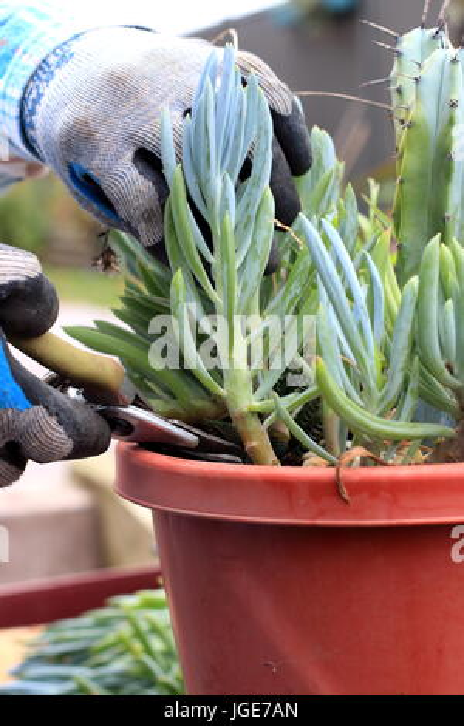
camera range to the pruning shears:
826 millimetres
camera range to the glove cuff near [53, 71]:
920 millimetres
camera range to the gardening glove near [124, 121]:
871 millimetres
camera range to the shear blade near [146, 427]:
818 millimetres
